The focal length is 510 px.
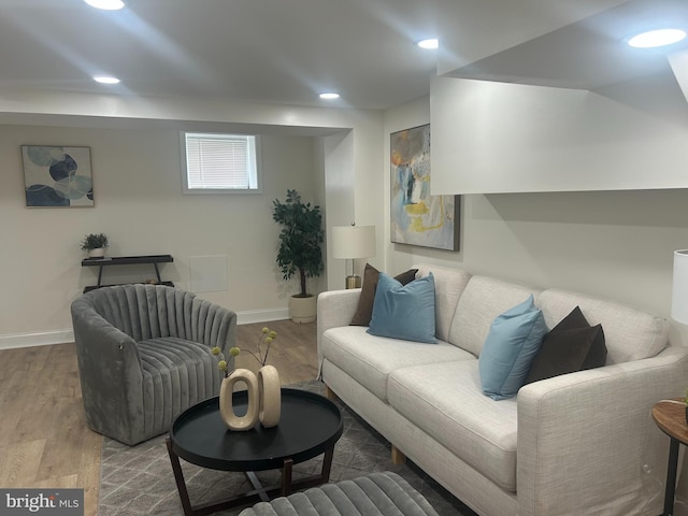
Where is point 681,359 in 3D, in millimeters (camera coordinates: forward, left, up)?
(2033, -1341, -404)

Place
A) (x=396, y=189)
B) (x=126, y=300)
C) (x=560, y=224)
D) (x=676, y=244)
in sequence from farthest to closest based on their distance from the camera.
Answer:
(x=396, y=189)
(x=126, y=300)
(x=560, y=224)
(x=676, y=244)

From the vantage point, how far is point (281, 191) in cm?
579

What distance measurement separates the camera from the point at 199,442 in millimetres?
2141

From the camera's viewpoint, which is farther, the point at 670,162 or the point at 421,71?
the point at 421,71

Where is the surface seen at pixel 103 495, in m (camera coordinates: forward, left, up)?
(2.41, 1.13, -1.12)

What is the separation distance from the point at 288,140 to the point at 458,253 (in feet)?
9.47

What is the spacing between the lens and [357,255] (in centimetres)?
402

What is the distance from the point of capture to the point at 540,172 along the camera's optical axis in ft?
7.85

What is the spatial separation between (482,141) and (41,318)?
179 inches

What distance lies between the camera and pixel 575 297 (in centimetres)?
248

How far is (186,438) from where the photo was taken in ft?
7.14

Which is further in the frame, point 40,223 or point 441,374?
point 40,223

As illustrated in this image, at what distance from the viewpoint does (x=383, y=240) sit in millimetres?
4621

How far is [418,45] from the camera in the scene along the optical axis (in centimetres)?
259

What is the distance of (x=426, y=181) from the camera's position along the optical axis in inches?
152

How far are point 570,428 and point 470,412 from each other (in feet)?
1.36

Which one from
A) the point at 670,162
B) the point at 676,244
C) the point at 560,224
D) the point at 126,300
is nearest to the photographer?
the point at 670,162

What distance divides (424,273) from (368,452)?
4.31ft

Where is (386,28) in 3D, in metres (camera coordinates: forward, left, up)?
(2.31, -0.19, 1.04)

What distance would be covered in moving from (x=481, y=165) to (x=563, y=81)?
2.59 ft

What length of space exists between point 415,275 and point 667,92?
2000 mm

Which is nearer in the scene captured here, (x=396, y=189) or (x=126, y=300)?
(x=126, y=300)
